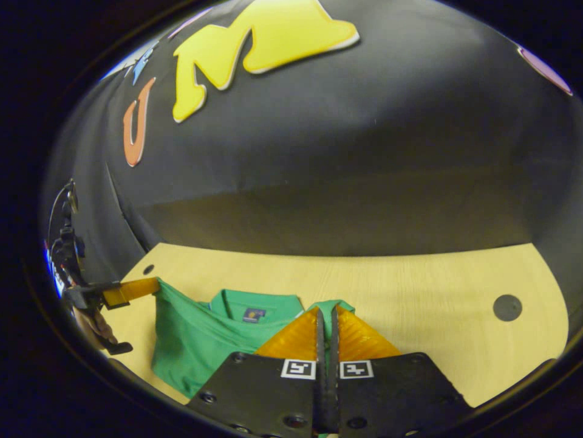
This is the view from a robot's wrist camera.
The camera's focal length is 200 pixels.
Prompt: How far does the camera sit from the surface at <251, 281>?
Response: 33.2 cm

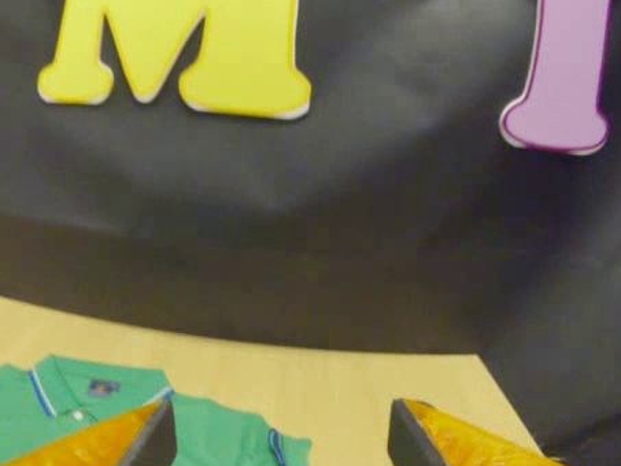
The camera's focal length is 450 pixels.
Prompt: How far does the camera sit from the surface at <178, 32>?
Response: 43.7 cm

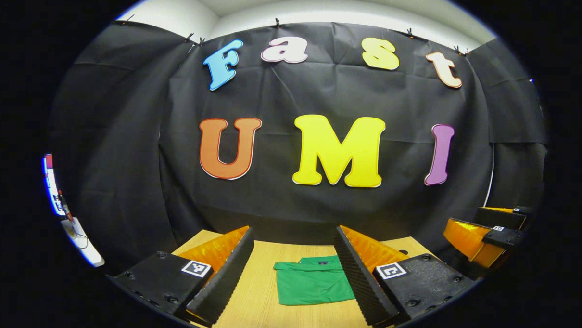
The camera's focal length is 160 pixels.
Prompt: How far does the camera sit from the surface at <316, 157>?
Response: 52.5 cm

